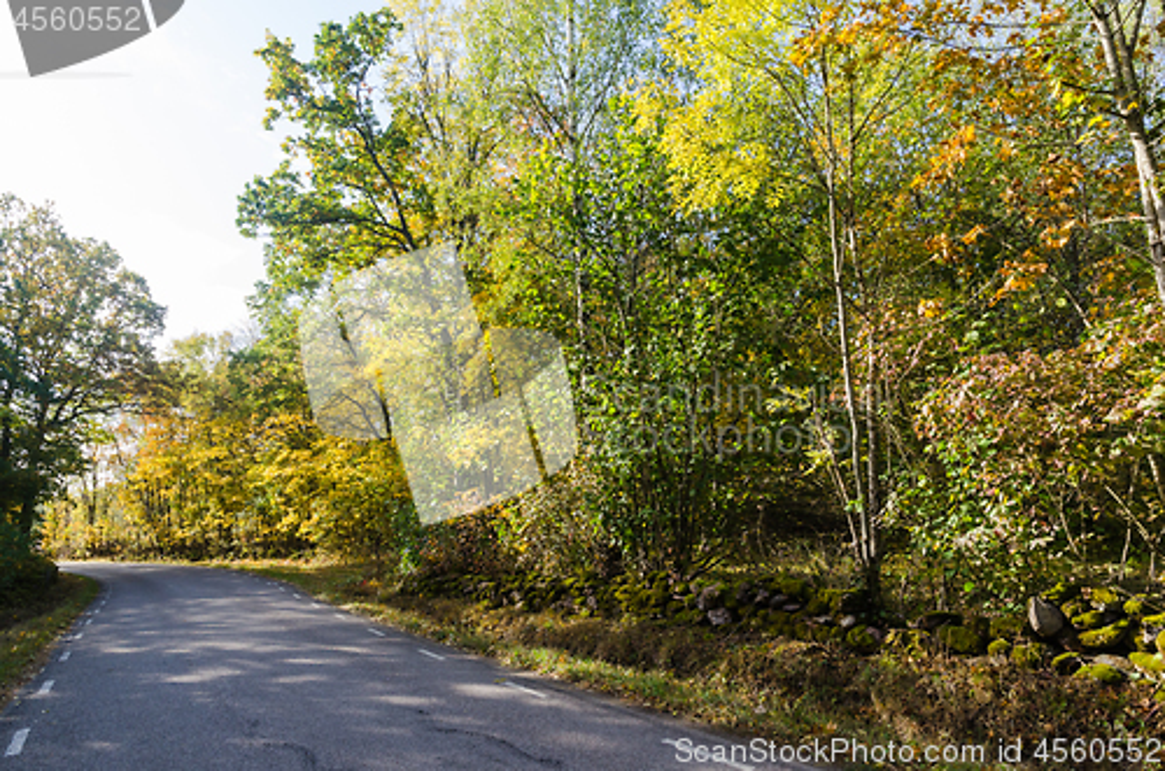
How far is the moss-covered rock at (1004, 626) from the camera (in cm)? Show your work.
Endpoints: (988, 627), (1023, 627)
Real span ≈ 29.6 cm
Span in pixels = 1023 - 988 = 35 px
Focal length ≈ 620 px
Distance from the camera = focal length · real span / span in pixels = 620 · 29.6 / 35 = 524.3 cm
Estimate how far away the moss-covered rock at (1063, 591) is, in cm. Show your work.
Endpoints: (1046, 600), (1076, 584)
Real span ≈ 29.3 cm
Span in pixels = √((1076 - 1046)² + (600 - 584)²) = 34 px
Distance from the camera = focal length · real span / span in pixels = 620 · 29.3 / 34 = 534.3 cm
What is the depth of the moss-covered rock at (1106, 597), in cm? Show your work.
Endpoints: (1089, 598), (1123, 598)
Real span ≈ 26.9 cm
Span in pixels = 1123 - 1089 = 34 px
Distance from the camera = focal length · real span / span in pixels = 620 · 26.9 / 34 = 490.5 cm
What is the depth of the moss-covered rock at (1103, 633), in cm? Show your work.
Endpoints: (1078, 637), (1129, 621)
Real span ≈ 41.4 cm
Span in pixels = √((1129 - 1078)² + (637 - 621)²) = 53 px
Distance from the camera = focal length · real span / span in pixels = 620 · 41.4 / 53 = 484.3 cm
